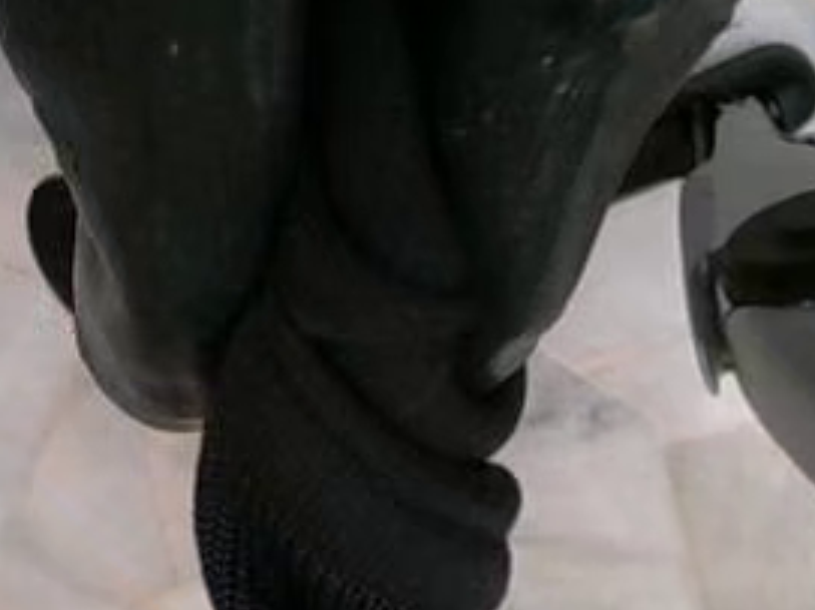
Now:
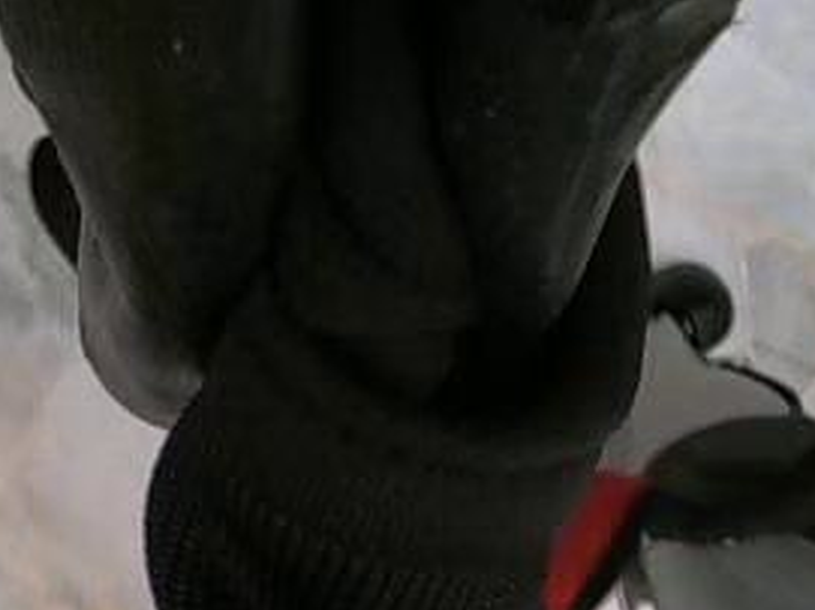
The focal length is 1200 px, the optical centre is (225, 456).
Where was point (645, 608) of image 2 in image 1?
[726, 375]
